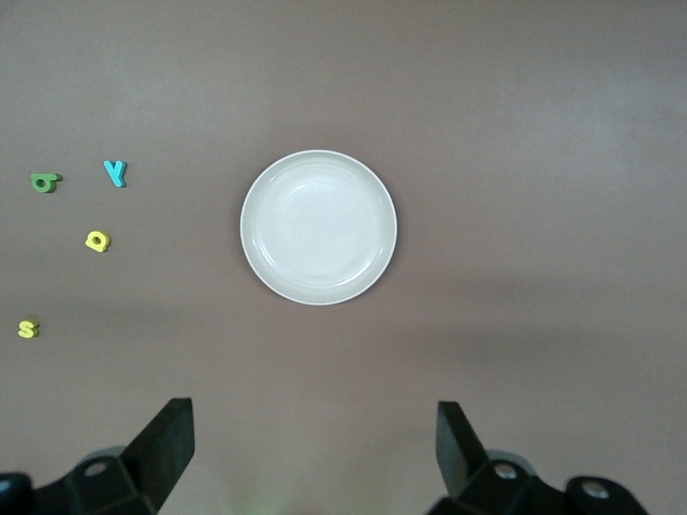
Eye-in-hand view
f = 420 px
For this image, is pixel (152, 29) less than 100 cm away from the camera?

yes

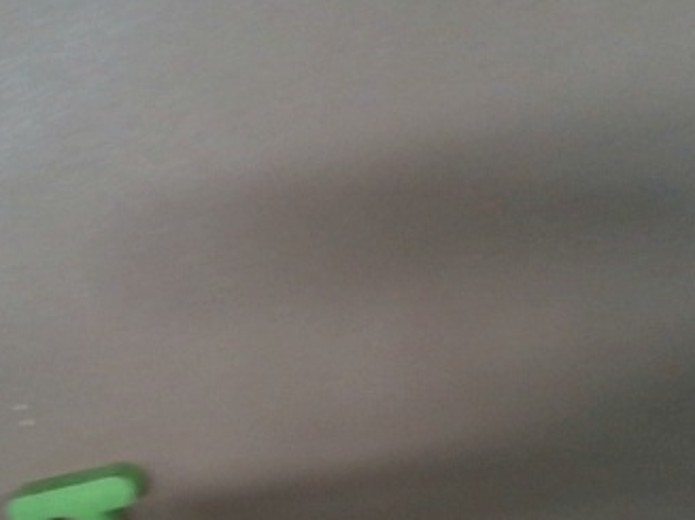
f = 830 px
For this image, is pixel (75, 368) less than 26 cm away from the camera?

yes

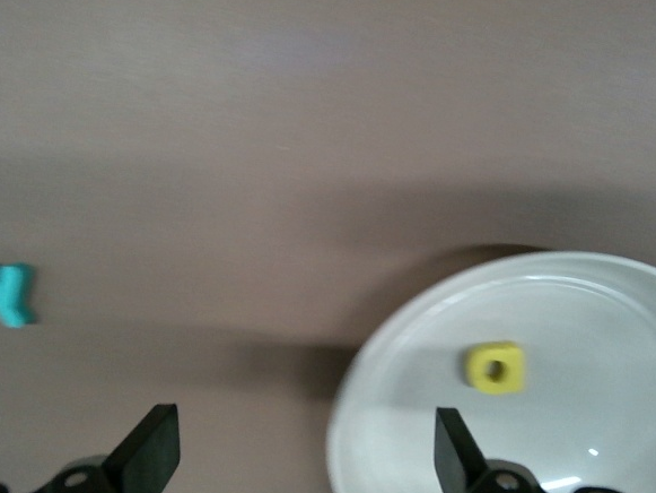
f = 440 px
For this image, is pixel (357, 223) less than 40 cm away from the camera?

yes

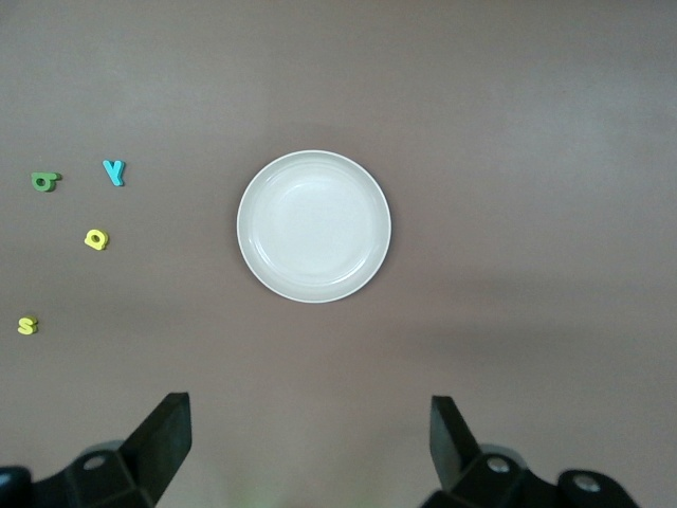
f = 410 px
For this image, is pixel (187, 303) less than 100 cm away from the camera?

yes

